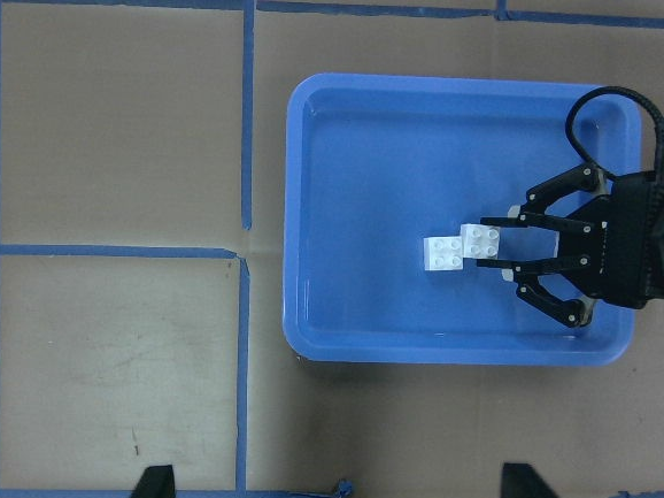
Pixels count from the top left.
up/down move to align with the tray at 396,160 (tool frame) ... up: 0.131 m
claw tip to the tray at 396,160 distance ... 0.411 m
